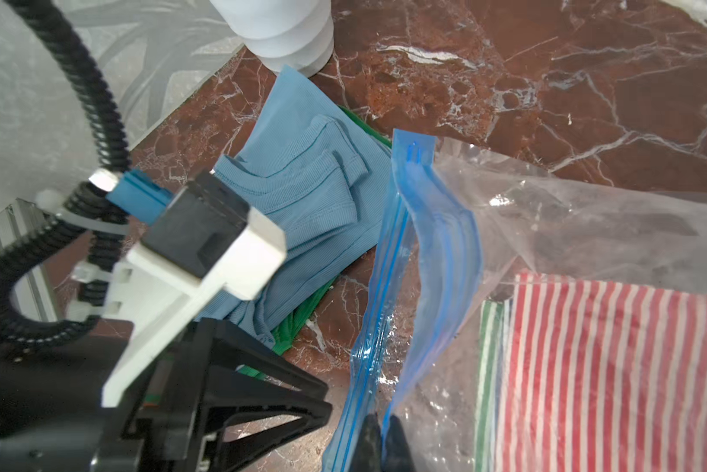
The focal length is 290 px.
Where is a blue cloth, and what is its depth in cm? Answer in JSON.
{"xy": [309, 170], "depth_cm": 28.3}
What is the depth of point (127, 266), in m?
0.119
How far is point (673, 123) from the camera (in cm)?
26.5
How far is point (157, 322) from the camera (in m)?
0.122
